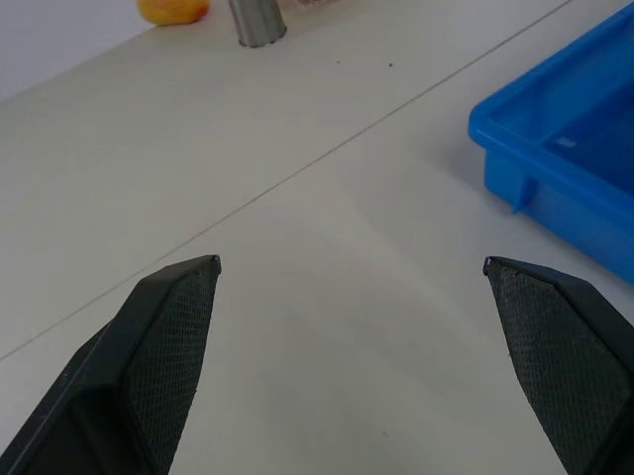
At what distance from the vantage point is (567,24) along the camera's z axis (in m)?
0.327

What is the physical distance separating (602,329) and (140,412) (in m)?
0.076

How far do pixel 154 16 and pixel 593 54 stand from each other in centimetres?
50.9

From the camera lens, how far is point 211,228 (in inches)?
10.88

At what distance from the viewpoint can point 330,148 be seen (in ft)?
0.983

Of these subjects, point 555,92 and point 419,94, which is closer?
point 555,92

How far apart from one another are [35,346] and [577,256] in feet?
1.087

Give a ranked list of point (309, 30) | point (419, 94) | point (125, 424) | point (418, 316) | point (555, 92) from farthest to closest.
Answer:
point (309, 30), point (419, 94), point (555, 92), point (418, 316), point (125, 424)

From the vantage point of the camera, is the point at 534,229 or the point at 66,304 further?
the point at 66,304

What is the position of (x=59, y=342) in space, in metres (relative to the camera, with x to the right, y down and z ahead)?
(-0.165, 0.066, 0.247)

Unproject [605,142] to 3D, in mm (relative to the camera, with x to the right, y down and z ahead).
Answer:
(184, -63, 245)

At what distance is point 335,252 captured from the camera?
0.241 m

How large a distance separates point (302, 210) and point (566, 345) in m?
0.211

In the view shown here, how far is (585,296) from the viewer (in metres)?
0.071

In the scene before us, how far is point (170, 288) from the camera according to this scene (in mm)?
73

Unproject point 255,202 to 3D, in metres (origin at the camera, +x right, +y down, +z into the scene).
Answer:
(-0.045, -0.028, 0.283)

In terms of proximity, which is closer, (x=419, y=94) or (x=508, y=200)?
(x=508, y=200)

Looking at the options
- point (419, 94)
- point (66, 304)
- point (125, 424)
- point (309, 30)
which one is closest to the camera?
point (125, 424)

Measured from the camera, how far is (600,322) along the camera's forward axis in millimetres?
65

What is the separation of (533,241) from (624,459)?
0.593 ft

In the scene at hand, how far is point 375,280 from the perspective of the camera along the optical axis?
0.221 m

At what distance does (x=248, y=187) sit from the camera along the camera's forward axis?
293 mm
